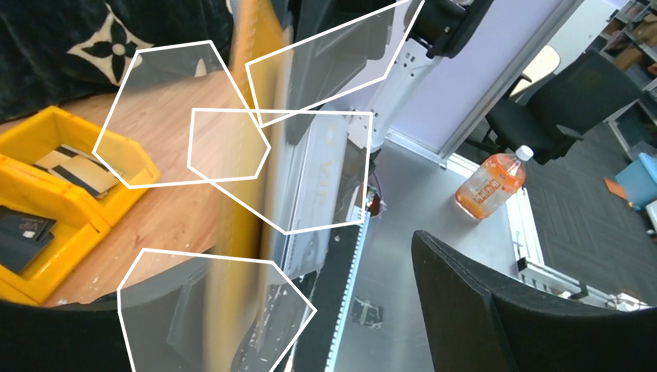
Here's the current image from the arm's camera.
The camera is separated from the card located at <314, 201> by 160 mm.
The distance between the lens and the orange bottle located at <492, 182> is 750 mm.
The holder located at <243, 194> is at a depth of 86 mm.
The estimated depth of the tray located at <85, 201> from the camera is 443 mm.
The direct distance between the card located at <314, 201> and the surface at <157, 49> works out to 650 mm.
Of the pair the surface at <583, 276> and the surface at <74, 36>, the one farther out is the surface at <583, 276>.
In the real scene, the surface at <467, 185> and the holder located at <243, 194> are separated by 805 mm, point to point.
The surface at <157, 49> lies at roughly 643 mm from the camera.
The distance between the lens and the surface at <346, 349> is 516 mm.
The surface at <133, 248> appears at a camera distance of 496 mm.
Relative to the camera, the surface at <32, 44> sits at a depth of 495 mm.
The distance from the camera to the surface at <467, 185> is 813 mm.
